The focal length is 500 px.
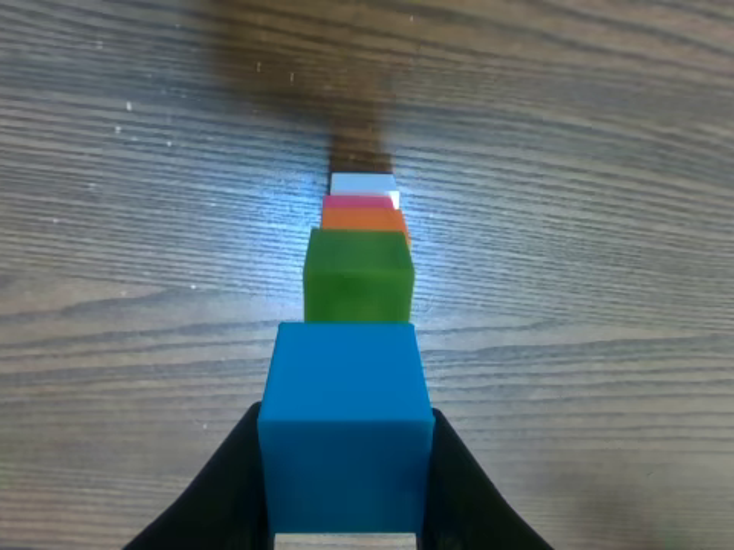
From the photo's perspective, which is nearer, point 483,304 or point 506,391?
point 483,304

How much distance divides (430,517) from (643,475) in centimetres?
27.1

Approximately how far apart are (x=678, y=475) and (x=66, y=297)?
341 mm

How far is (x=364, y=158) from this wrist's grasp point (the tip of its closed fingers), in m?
0.133

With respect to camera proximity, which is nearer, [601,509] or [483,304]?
[483,304]

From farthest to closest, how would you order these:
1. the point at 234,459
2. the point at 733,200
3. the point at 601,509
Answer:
the point at 601,509 > the point at 733,200 > the point at 234,459

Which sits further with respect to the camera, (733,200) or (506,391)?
(506,391)

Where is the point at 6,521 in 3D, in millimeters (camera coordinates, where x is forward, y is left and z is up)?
(284, 214, -147)

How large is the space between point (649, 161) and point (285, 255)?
0.159m

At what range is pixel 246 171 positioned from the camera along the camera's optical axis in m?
0.205

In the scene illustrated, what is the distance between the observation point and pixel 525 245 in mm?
226

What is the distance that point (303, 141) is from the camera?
0.201 metres

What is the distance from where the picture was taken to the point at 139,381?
0.246 metres

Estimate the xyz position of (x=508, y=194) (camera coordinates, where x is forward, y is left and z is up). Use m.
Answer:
(0.215, -0.060, 0.034)

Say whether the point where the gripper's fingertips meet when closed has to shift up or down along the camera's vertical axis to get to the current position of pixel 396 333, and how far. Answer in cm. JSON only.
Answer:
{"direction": "up", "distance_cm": 2.1}

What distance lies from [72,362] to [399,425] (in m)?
0.224

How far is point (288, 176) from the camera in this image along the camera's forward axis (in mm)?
207

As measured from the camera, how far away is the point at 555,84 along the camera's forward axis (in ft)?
0.648

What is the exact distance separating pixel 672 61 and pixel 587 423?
178 millimetres

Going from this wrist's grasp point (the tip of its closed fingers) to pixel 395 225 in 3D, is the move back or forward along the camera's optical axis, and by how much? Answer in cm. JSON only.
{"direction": "forward", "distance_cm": 4.9}

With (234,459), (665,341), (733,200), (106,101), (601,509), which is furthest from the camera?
(601,509)

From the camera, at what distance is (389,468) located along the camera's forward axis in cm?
7.7

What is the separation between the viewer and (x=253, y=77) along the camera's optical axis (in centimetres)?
19.0

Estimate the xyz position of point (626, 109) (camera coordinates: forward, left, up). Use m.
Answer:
(0.203, -0.103, 0.066)

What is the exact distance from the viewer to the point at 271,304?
0.231 m

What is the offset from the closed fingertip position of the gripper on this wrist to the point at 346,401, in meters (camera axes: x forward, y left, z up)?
(-0.022, -0.001, 0.012)

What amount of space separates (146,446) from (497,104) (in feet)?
0.797
